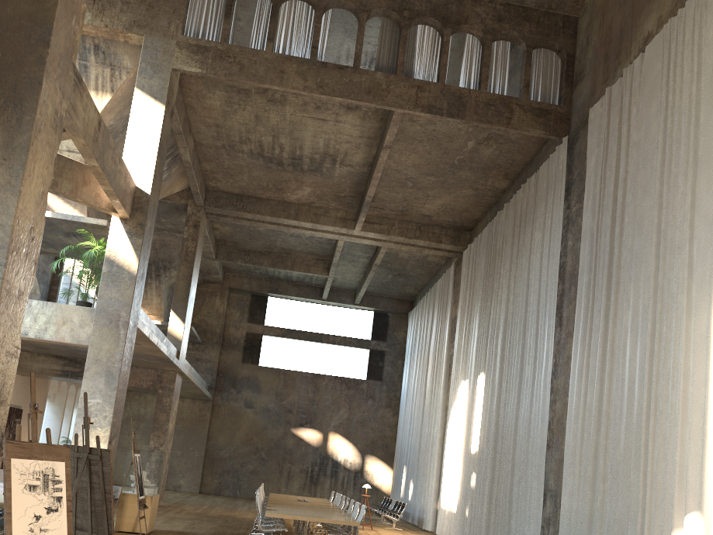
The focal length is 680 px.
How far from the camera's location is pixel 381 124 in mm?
16007

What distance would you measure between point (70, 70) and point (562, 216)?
31.6 feet

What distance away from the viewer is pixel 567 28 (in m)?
15.1

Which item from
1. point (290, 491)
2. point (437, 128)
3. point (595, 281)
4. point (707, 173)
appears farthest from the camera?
point (290, 491)

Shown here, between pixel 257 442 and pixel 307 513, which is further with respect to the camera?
pixel 257 442

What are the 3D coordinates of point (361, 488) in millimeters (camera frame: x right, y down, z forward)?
(222, 9377, 28019)

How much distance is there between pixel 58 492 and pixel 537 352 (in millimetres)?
10159

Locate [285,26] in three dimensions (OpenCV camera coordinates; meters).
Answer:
(-1.42, -4.80, 14.70)

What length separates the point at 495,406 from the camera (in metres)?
15.3

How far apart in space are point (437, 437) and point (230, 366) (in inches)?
449

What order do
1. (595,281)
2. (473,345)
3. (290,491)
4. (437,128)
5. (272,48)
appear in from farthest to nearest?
(290,491) → (473,345) → (437,128) → (272,48) → (595,281)

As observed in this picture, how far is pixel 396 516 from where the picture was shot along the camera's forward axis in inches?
800

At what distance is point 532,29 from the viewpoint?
49.3 feet

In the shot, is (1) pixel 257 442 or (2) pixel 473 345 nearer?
(2) pixel 473 345

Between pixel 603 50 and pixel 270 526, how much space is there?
10879 mm

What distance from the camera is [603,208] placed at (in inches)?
460

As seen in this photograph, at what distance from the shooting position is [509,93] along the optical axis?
769 inches

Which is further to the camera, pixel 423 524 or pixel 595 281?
pixel 423 524

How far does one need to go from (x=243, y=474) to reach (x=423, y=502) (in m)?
9.62

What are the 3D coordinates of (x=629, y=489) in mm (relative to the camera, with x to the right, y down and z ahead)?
(3803, 3067, 9073)

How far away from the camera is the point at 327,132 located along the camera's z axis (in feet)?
54.8

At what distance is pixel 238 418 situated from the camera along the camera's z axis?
2828cm

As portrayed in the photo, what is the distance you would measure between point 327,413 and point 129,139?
58.8 ft
